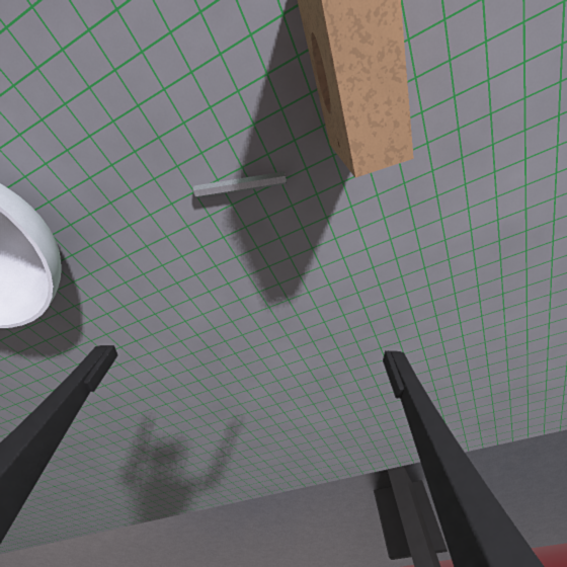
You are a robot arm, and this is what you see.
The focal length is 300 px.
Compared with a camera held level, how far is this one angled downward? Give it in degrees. 55
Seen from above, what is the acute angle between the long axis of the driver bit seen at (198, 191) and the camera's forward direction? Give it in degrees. 83
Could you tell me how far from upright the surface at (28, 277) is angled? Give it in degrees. 48
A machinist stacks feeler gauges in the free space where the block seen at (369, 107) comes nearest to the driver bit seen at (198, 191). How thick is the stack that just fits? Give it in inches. 1.4
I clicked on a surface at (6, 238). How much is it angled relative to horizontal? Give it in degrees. 0
